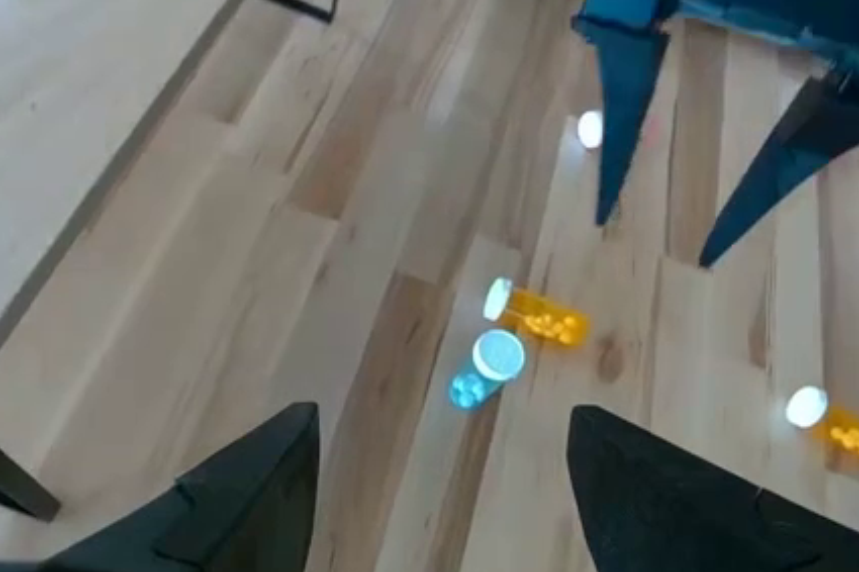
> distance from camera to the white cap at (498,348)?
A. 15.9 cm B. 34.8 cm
B. 34.8 cm
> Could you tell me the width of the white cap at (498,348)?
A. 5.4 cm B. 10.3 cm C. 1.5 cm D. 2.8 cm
D. 2.8 cm
